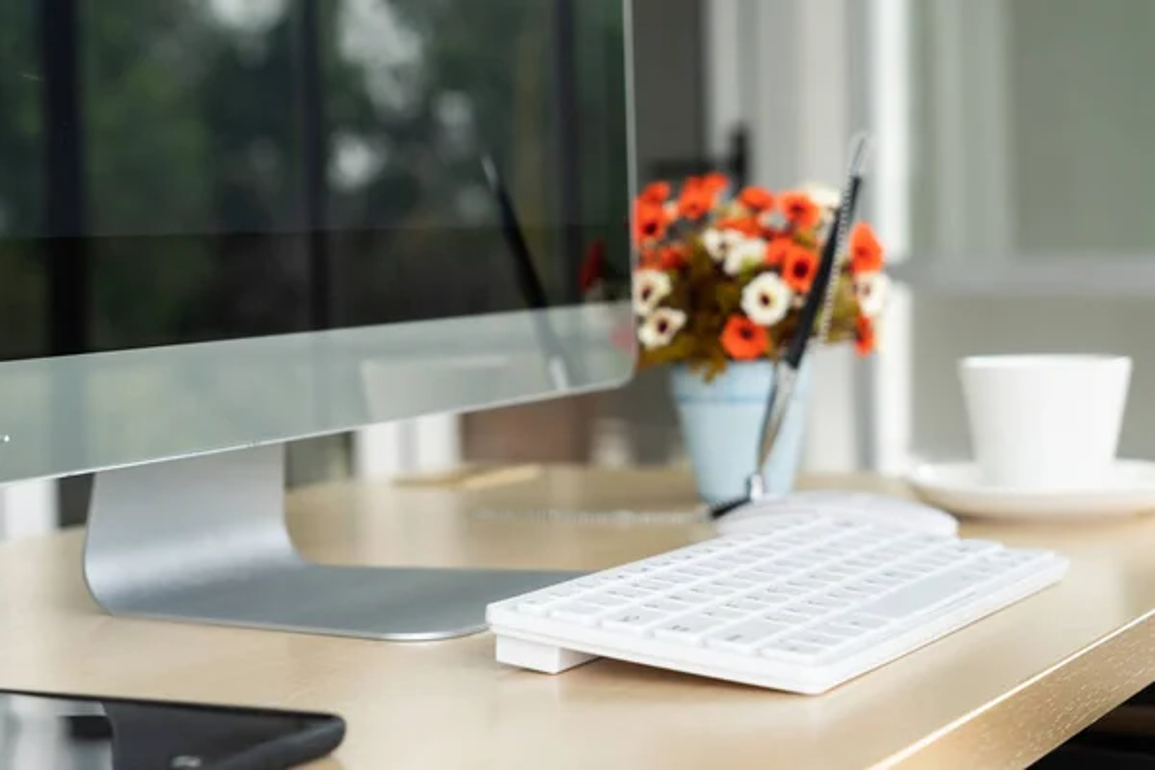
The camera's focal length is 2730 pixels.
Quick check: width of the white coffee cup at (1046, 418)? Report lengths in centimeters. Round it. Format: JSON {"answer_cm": 7}
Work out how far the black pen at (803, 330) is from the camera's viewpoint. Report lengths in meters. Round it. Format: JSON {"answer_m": 1.30}
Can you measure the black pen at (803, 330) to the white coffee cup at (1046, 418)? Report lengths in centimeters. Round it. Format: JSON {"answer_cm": 13}
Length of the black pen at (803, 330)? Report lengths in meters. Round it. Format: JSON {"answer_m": 0.20}
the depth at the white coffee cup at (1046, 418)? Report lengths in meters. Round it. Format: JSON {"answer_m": 1.23}
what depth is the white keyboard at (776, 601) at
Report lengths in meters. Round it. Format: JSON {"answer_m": 0.95}
